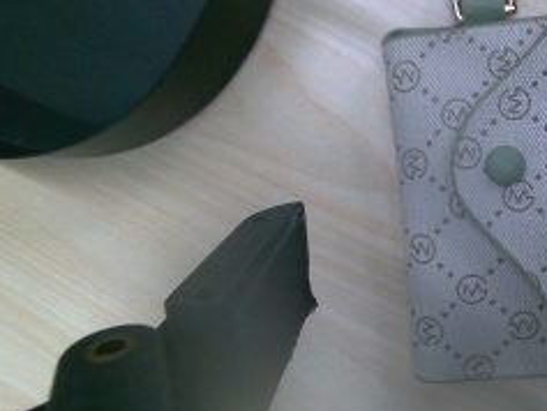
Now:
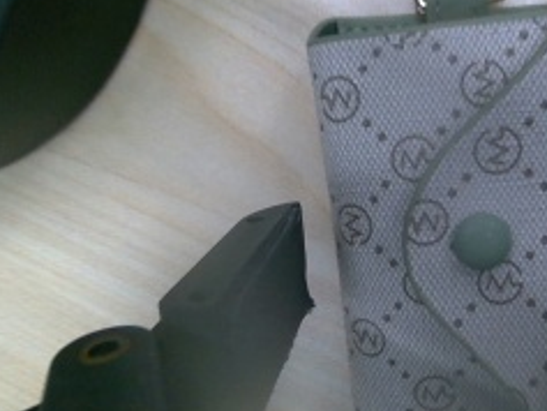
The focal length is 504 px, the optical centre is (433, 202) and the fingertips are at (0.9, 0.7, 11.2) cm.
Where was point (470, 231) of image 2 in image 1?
[496, 158]
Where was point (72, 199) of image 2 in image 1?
[199, 164]
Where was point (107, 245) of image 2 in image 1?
[222, 199]
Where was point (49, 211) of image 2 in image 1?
[181, 173]
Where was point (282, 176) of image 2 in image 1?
[356, 144]
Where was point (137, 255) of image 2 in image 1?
[244, 206]
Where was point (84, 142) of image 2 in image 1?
[211, 121]
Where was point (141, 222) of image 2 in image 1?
[249, 181]
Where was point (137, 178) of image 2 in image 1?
[248, 148]
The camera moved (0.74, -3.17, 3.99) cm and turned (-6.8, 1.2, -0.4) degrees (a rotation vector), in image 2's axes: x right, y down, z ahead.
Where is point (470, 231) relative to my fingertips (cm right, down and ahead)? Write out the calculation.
Same point in image 1: (496, 158)
Lens distortion: small
Corrected for the turn = (496, 158) rotated by (6.8, -1.2, 0.4) degrees = (487, 97)
Disparity in y = 97 - 231 = -134 px
Pixels from centre = 97 - 202 = -105 px
Depth = (focal length * move down - pixels from centre * move ahead) / disparity = (504 * (-3.17) - (-105) * 3.99) / (-134) = (-1597.68 - (-418.95)) / (-134) = -1178.73 / (-134) = 8.8 cm
Right of the camera = (x - centre x) * depth / focal length = (470 - 433) * 8.8 / 504 = 0.6 cm
Down from the camera = (y - centre y) * depth / focal length = (231 - 202) * 8.8 / 504 = 0.5 cm
Offset = (right, down, depth) - fingertips = (0.6, 0.5, 8.8) - (0.9, 0.7, 11.2) = (-0.3, -0.2, -2.4) cm
Between the fingers? yes
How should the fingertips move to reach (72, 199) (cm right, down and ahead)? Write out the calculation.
Same point in image 1: (199, 164)
Lens distortion: small
Corrected for the turn = (199, 164) rotated by (6.8, -1.2, 0.4) degrees = (183, 101)
Disparity in x = 183 - 72 = 111 px
Pixels from centre = 183 - 433 = -250 px
Depth = (focal length * move right - pixels from centre * move ahead) / disparity = (504 * 0.74 - (-250) * 3.99) / 111 = (372.96 - (-997.5)) / 111 = 1370.46 / 111 = 12.3 cm
Right of the camera = (x - centre x) * depth / focal length = (72 - 433) * 12.3 / 504 = -8.8 cm
Down from the camera = (y - centre y) * depth / focal length = (199 - 202) * 12.3 / 504 = -0.1 cm
Offset = (right, down, depth) - fingertips = (-8.8, -0.1, 12.3) - (0.9, 0.7, 11.2) = (-9.7, -0.8, 1.1) cm
Between the fingers? no
